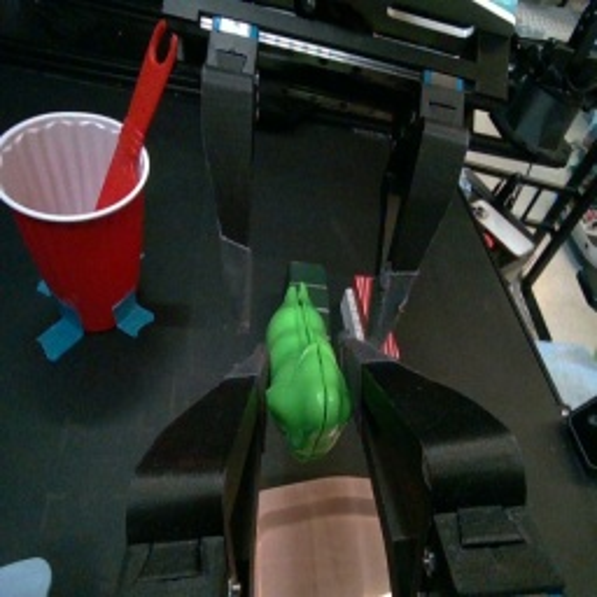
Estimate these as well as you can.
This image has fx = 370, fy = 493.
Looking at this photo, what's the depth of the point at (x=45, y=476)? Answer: 290 mm
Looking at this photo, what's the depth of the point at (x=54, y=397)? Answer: 324 mm
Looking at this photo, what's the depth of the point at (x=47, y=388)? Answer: 326 mm
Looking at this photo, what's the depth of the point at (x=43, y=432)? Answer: 306 mm
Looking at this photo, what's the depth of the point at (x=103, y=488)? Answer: 294 mm
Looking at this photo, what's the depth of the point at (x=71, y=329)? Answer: 360 mm
